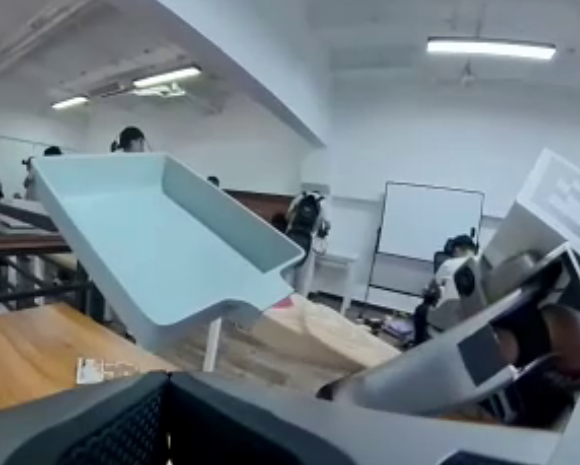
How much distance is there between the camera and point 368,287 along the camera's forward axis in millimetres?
4288

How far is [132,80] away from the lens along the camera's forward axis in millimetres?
3792

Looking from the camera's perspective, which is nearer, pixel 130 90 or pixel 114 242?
pixel 114 242

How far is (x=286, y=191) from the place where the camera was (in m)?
4.624

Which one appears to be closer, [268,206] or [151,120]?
[268,206]

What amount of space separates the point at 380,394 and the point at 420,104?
15.009 ft

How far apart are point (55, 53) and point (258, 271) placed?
552.5 centimetres

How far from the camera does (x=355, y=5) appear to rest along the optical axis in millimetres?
3054

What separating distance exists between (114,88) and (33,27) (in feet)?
5.025

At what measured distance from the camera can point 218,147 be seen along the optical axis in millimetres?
4925

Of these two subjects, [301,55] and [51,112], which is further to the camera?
[51,112]

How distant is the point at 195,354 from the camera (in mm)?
2244

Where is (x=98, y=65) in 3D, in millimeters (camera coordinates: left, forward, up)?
(2985, 4035, 2896)

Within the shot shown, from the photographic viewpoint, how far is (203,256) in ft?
0.846

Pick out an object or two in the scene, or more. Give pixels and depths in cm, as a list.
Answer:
- pan [169,244]: 25.1 cm

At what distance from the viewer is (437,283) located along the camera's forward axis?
2837 mm

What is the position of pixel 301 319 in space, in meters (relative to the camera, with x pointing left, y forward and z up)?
(-0.007, 0.169, -0.047)

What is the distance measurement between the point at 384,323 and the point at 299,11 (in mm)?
3393
